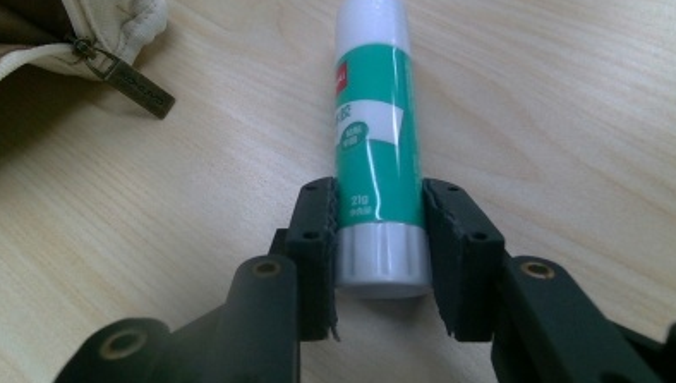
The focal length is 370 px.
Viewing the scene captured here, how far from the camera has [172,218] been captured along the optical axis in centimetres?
11.8

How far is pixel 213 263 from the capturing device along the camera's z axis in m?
0.112

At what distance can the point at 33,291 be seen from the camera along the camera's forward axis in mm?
109

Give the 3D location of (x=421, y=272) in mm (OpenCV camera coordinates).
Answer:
(18, 18, 82)

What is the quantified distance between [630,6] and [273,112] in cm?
15.8

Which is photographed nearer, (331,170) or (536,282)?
(536,282)

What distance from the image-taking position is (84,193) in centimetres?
12.2

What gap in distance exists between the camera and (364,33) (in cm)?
10.6

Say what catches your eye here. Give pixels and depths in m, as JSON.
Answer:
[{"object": "glue stick", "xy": [374, 136], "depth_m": 0.091}]

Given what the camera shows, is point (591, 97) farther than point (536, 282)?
Yes

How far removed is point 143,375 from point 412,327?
0.238 feet

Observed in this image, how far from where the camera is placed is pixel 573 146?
128 millimetres

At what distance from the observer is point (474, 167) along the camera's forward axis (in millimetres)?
125

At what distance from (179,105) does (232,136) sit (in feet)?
0.082

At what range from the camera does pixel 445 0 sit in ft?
0.516

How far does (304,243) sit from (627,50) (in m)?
0.158

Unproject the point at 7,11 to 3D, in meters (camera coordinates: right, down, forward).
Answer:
(-0.090, -0.049, 0.103)

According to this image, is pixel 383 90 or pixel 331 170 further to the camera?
pixel 331 170
